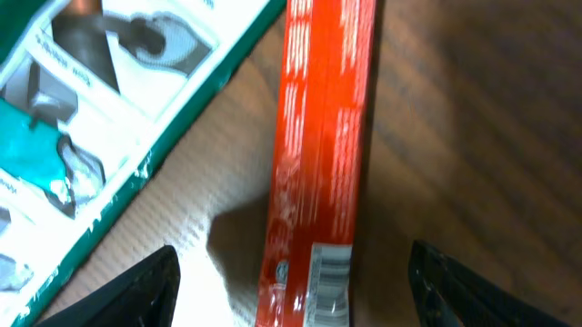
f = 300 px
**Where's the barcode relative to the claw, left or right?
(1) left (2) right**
(2) right

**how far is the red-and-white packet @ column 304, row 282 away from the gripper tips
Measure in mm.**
7 millimeters

